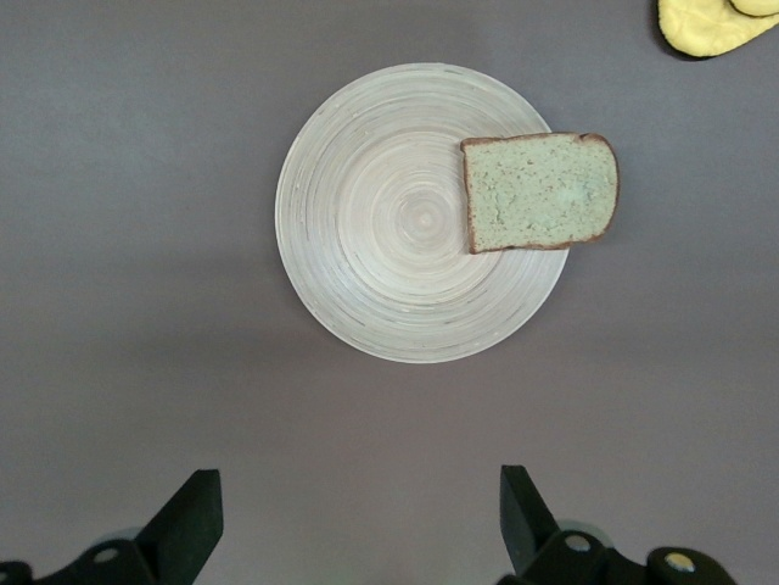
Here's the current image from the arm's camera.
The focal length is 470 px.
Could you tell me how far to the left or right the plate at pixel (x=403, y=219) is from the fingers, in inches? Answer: 0.8 right
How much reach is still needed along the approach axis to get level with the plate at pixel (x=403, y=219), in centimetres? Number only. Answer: 35.4
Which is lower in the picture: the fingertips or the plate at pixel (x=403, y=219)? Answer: the fingertips
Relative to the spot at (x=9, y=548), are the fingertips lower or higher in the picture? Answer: higher
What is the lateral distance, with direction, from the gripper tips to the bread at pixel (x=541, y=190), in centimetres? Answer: 15.2 right
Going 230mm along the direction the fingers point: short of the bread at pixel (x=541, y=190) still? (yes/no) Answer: yes
